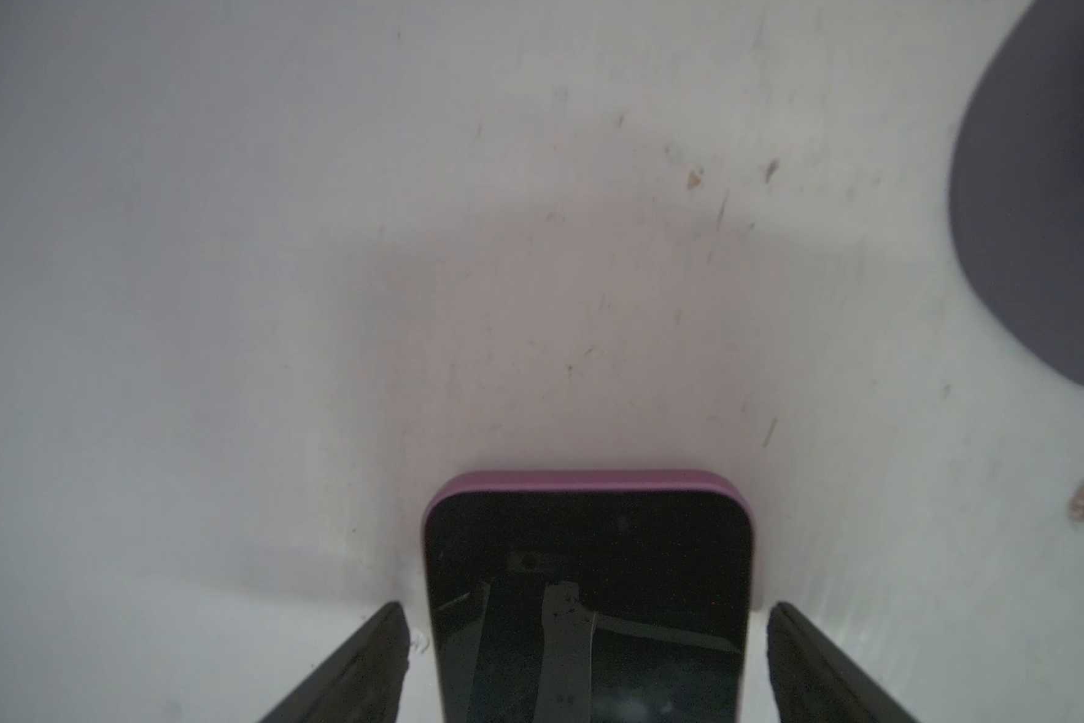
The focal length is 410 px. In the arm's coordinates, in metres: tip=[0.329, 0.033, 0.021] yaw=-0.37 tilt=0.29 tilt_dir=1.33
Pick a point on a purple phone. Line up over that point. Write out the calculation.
Purple phone: pixel (589, 573)
Spot straight below the gripper: (578, 621)
Error right in the picture ≈ 0.003 m
Error up in the picture ≈ 0.012 m
Picture right, in the arm's axes = (cos(yaw), sin(yaw)) = (cos(-0.37), sin(-0.37)) = (0.932, -0.362)
Picture up, in the arm's axes = (-sin(yaw), cos(yaw)) = (0.362, 0.932)
Move = error right × picture right + error up × picture up = 0.003 × (0.932, -0.362) + 0.012 × (0.362, 0.932) = (0.007, 0.010) m
New position = tip + move = (0.329, 0.033) + (0.007, 0.010) = (0.336, 0.043) m
Distance to move = √(0.007² + 0.010²) = 0.012 m
Lined up before the move (within 0.02 m)? 0.012 < 0.02, so yes
